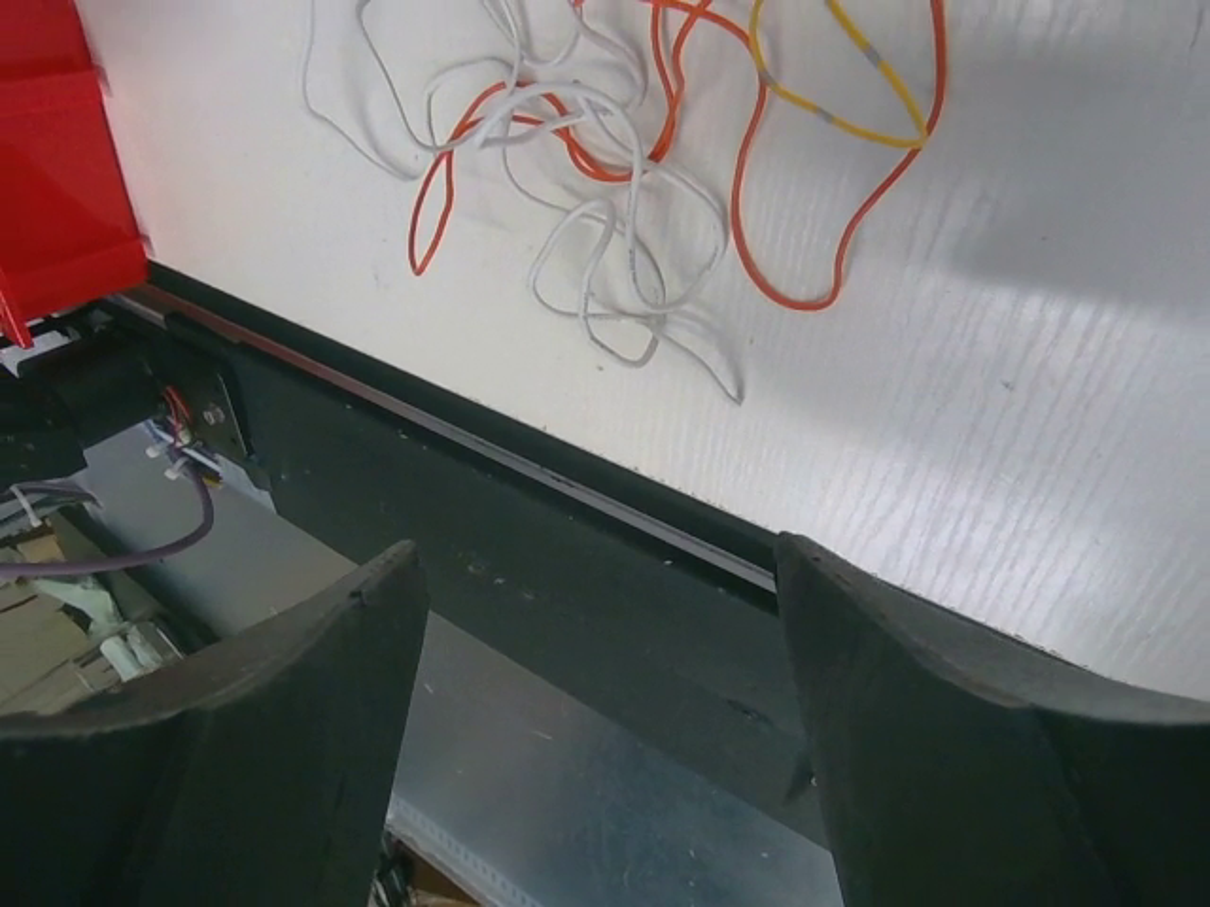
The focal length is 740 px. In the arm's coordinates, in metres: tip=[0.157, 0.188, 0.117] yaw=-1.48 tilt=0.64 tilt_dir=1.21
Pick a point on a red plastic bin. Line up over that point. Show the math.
Red plastic bin: pixel (69, 231)
Spot straight below the gripper: (802, 347)
Gap right in the image ≈ -0.381 m
Gap up in the image ≈ -0.020 m (measured in the arm's xy plane; from this camera angle, the point appears above the landing spot)
Image right, in the arm's axes = (cos(yaw), sin(yaw)) = (cos(-1.48), sin(-1.48)) = (0.091, -0.996)
Image up, in the arm's axes = (-sin(yaw), cos(yaw)) = (0.996, 0.091)
Move = gap right * image right + gap up * image up = -0.381 * (0.091, -0.996) + (-0.020) * (0.996, 0.091) = (-0.055, 0.378) m
Target = tip + move = (0.157, 0.188) + (-0.055, 0.378) = (0.102, 0.566) m
Distance to move = sqrt((-0.055)^2 + 0.378^2) = 0.382 m
Lined up to begin with (within 0.02 m)? 0.382 >= 0.02, so no
